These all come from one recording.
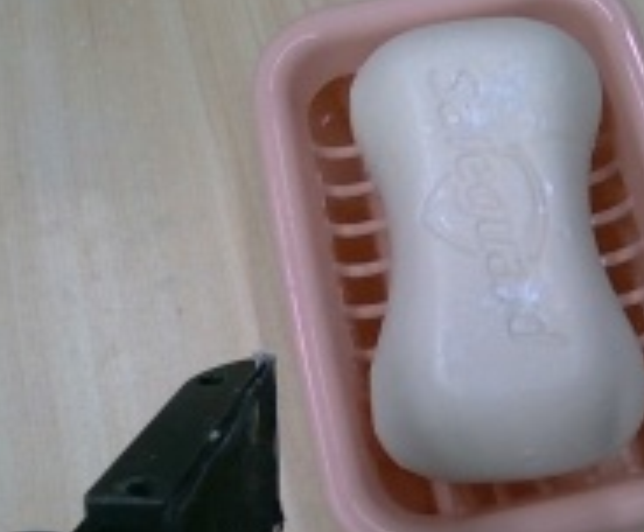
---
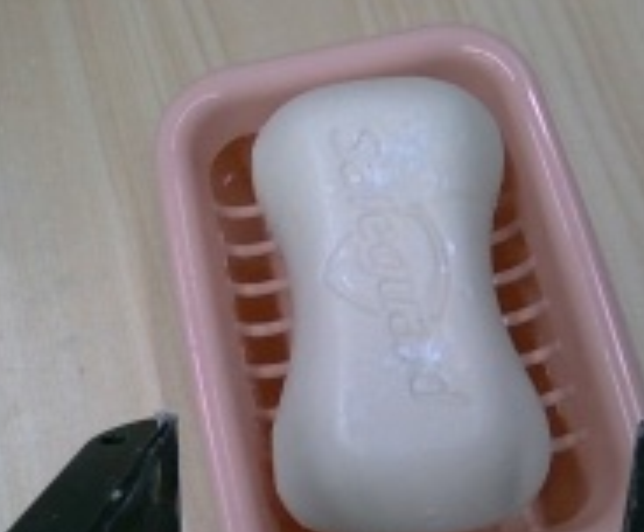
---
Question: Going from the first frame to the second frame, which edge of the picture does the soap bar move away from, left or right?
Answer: right

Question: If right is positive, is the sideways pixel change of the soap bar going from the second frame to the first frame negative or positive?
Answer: positive

